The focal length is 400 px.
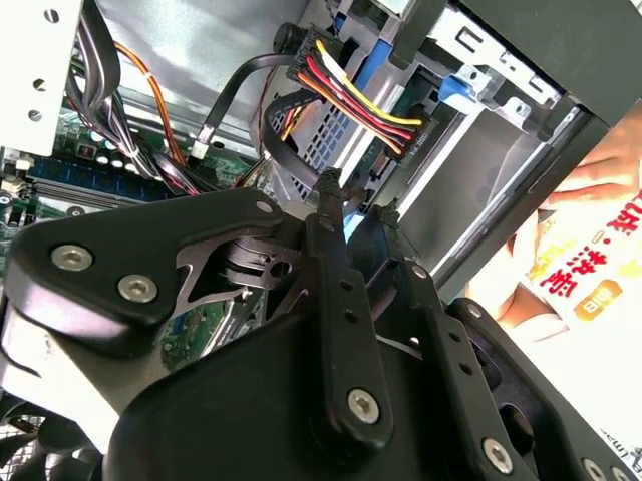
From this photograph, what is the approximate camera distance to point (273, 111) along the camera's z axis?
0.18 meters

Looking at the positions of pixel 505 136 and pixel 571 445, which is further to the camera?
pixel 505 136

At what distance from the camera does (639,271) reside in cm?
59.8

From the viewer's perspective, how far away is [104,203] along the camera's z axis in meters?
0.27

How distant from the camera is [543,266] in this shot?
712 mm

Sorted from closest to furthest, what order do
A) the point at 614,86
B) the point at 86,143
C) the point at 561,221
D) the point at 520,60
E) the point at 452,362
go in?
the point at 452,362 < the point at 520,60 < the point at 614,86 < the point at 86,143 < the point at 561,221

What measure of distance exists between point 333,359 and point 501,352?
58 millimetres

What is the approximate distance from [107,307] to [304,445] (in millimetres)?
38

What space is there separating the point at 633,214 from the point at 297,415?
2.474ft

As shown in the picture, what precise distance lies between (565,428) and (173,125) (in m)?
0.29

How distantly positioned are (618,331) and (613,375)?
4.28 inches

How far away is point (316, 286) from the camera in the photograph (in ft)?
0.29

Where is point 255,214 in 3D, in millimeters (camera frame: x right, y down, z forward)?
(-17, -6, 105)

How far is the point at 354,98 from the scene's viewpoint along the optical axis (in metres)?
0.16

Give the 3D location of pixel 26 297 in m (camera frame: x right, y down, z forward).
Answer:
(-0.047, 0.009, 0.063)

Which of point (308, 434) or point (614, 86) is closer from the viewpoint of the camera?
point (308, 434)

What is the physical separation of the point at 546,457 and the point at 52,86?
0.522 feet

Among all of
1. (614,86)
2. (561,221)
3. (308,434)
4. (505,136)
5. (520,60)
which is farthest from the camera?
(561,221)

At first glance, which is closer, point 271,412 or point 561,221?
point 271,412

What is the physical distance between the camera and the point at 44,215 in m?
0.29

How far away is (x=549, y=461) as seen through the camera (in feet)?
0.27

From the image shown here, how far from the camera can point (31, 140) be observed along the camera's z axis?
0.405 ft

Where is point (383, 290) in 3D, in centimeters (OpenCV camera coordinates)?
(2.0, 1.6, 12.5)
